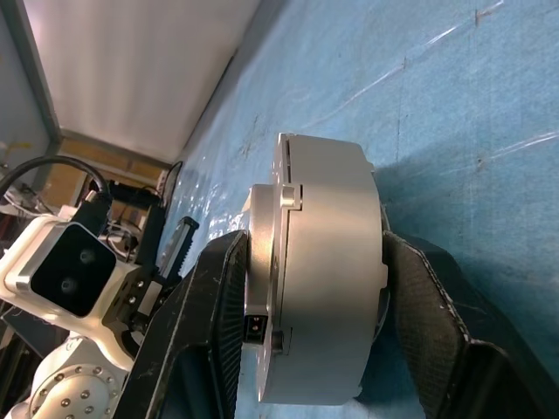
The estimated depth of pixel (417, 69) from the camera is 14.6 cm.
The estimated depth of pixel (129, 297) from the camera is 19.9 cm.
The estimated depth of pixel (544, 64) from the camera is 9.4 cm.
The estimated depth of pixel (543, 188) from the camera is 8.5 cm.
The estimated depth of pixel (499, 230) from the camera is 9.1 cm.
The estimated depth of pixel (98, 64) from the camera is 87.5 cm.
